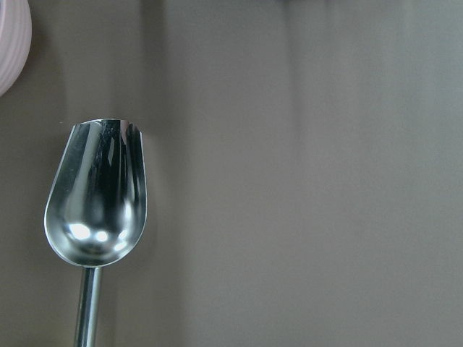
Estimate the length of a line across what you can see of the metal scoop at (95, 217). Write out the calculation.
Physical span ≈ 20.7 cm
Opposite edges: (95, 120), (95, 332)
Apparent span = 332 − 120 = 212 px
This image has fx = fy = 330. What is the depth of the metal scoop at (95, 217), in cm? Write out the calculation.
Depth = focal length × physical span / apparent span = 330 × 20.7 / 212 = 32.2 cm
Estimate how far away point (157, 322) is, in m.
0.36
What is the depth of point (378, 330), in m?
0.36
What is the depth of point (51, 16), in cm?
35.0
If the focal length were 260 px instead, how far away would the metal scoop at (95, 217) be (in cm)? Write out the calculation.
Depth = focal length × physical span / apparent span = 260 × 20.7 / 212 = 25.4 cm
